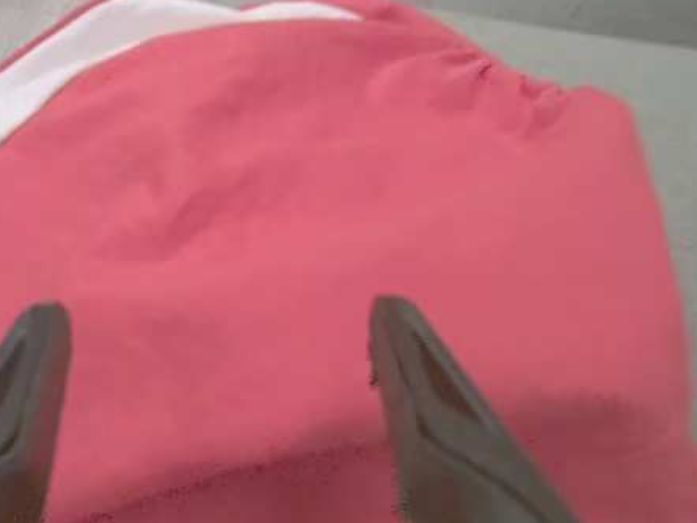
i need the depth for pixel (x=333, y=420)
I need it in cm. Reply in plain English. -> The distance from the camera to pixel (x=333, y=420) is 11.6 centimetres.
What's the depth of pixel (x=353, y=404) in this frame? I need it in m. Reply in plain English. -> Looking through the camera, pixel (x=353, y=404) is about 0.117 metres away.
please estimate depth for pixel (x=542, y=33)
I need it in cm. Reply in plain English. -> From where the picture was taken, pixel (x=542, y=33) is about 36.8 centimetres away.
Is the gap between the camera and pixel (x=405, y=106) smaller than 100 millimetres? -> No
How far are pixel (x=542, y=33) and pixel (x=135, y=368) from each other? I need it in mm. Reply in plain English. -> Taking depth into account, pixel (x=542, y=33) and pixel (x=135, y=368) are 300 millimetres apart.
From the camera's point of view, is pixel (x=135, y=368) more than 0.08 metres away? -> Yes
